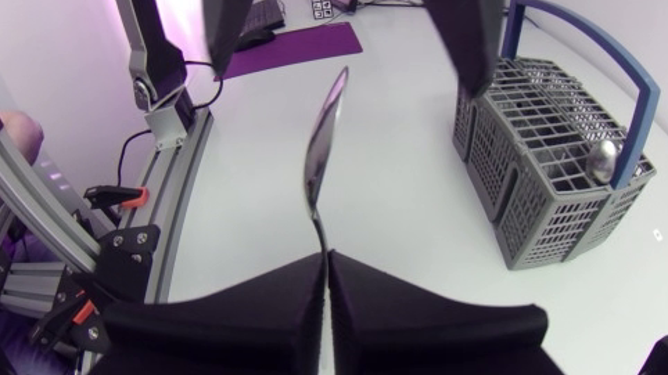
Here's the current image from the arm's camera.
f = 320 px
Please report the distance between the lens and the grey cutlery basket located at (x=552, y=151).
roughly 21.2 centimetres
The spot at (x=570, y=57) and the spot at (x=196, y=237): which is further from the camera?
the spot at (x=570, y=57)
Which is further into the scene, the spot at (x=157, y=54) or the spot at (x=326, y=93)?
the spot at (x=326, y=93)
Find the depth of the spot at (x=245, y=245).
roughly 34.3 centimetres
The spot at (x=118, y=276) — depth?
roughly 24.4 centimetres
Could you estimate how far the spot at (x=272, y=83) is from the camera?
roughly 60.6 centimetres
